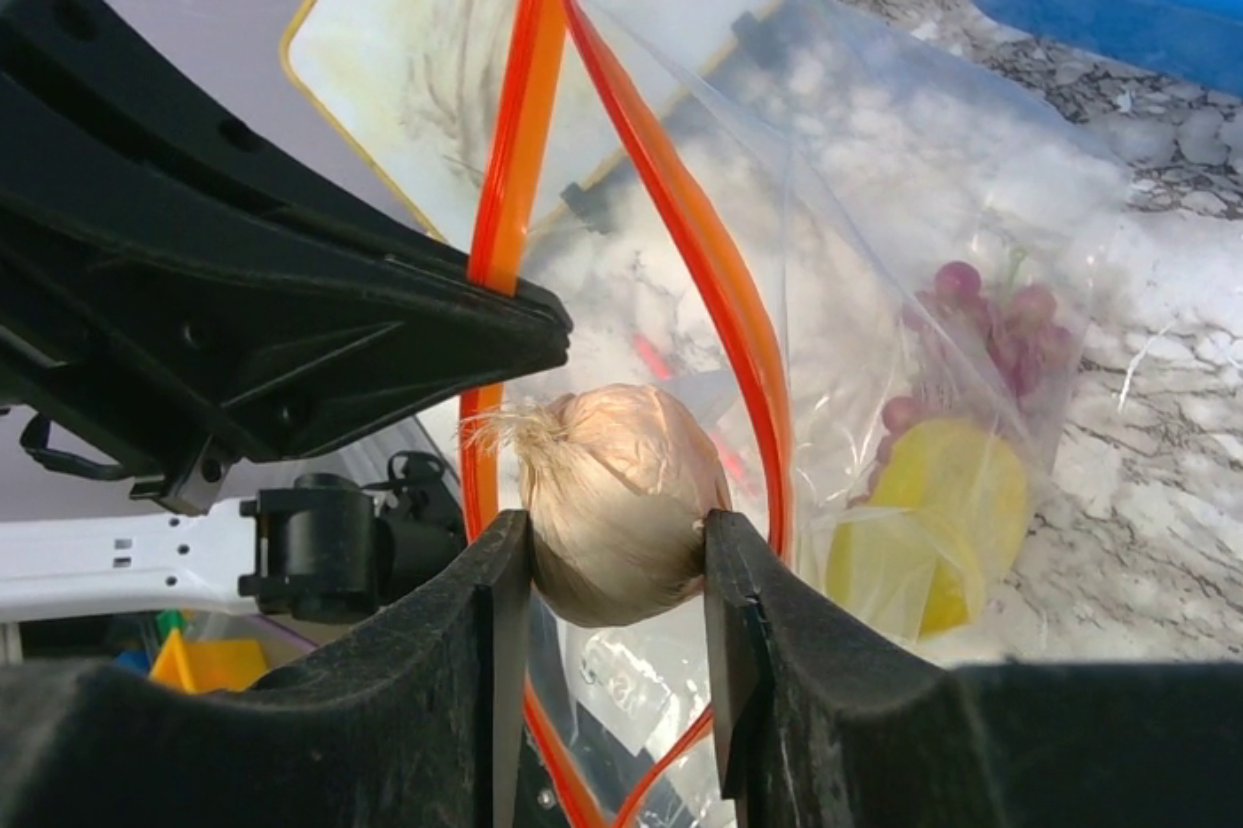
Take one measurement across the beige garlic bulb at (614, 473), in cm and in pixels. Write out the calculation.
Physical span ~ 4.5 cm
Edges: (590, 390), (655, 615)
Apparent span = sqrt((655 - 590)**2 + (615 - 390)**2) = 234 px
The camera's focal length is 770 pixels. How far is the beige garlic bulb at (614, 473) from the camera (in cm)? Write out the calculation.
Depth = focal length * physical span / apparent span = 770 * 4.5 / 234 = 14.8 cm
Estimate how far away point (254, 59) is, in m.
0.568
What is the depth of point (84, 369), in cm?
16.2
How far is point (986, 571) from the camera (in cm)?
29.3
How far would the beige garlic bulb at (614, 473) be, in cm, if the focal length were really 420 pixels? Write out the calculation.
Depth = focal length * physical span / apparent span = 420 * 4.5 / 234 = 8.1 cm
